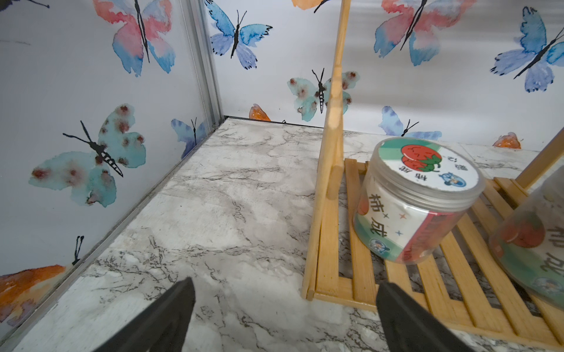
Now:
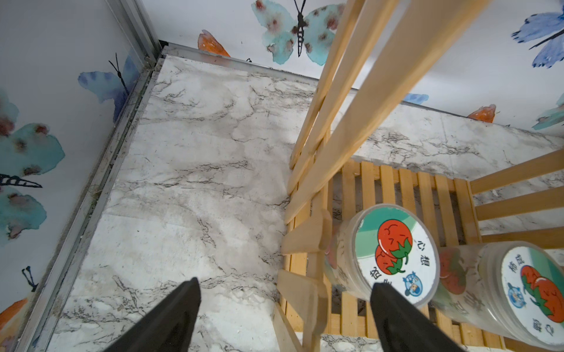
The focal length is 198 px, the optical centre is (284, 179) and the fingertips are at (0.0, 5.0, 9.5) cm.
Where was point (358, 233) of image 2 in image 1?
[380, 148]
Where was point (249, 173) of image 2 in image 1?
[281, 174]
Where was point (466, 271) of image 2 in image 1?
[535, 210]
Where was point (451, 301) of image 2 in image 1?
[540, 261]
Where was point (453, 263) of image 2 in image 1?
[519, 217]
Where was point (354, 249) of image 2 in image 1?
[379, 156]
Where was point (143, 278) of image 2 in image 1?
[174, 240]
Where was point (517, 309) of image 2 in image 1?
out of view
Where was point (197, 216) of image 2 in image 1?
[232, 199]
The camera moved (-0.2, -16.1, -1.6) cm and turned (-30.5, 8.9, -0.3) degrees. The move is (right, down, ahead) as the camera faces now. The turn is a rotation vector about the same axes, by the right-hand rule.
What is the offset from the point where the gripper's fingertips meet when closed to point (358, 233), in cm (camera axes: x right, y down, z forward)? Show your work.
Same point in image 1: (380, 148)
Lens distortion: small
Corrected for the turn = (380, 148) rotated by (30.5, -8.9, 0.3) degrees = (364, 25)
Disparity in y = 25 - 233 = -208 px
Pixels from centre = 25 - 179 = -154 px
Depth = (focal length * move down - pixels from centre * move ahead) / disparity = (198 * (-16.1) - (-154) * (-1.6)) / (-208) = (-3187.8 - 246.4) / (-208) = -3434.2 / (-208) = 16.5 cm
Right of the camera: about 6.2 cm
Down from the camera: about 4.2 cm
From the fingertips = (right, down, depth) - fingertips = (6.2, 4.2, 16.5) - (0.0, 5.0, 9.5) = (6.2, -0.8, 7.0) cm
Would the fingertips close on that exact spot? no
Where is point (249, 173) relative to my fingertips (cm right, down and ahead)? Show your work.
Same point in image 1: (281, 174)
Lens distortion: small
Corrected for the turn = (281, 174) rotated by (30.5, -8.9, 0.3) degrees = (246, 54)
Disparity in y = 54 - 173 = -119 px
Pixels from centre = 54 - 179 = -125 px
Depth = (focal length * move down - pixels from centre * move ahead) / disparity = (198 * (-16.1) - (-125) * (-1.6)) / (-119) = (-3187.8 - 200) / (-119) = -3387.8 / (-119) = 28.5 cm
Right of the camera = (x - centre x) * depth / focal length = (249 - 284) * 28.5 / 198 = -5.0 cm
Down from the camera = (y - centre y) * depth / focal length = (173 - 179) * 28.5 / 198 = -0.9 cm
From the fingertips = (right, down, depth) - fingertips = (-5.0, -0.9, 28.5) - (0.0, 5.0, 9.5) = (-5.0, -5.9, 19.0) cm
Would the fingertips close on that exact spot? no
